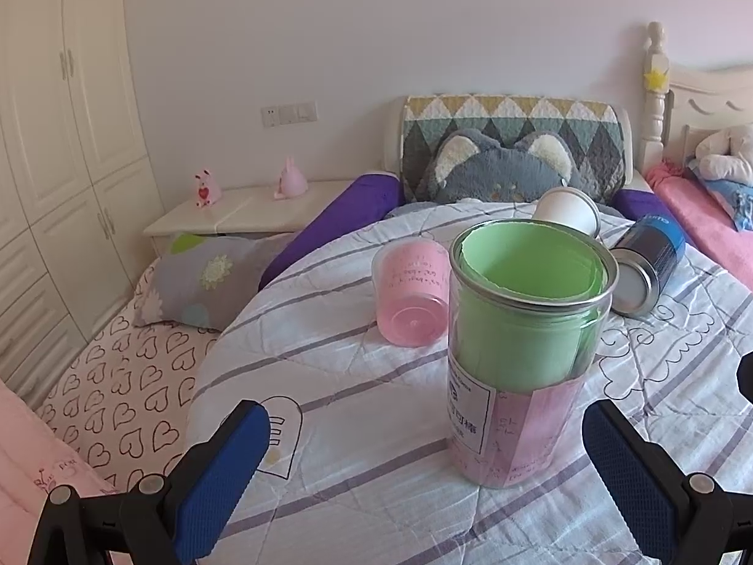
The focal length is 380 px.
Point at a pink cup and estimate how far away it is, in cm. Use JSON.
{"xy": [409, 270], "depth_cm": 28.1}
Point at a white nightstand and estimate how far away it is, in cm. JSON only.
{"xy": [252, 209], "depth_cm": 126.0}
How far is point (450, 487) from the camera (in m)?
0.191
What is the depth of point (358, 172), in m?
1.351
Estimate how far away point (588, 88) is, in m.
1.006
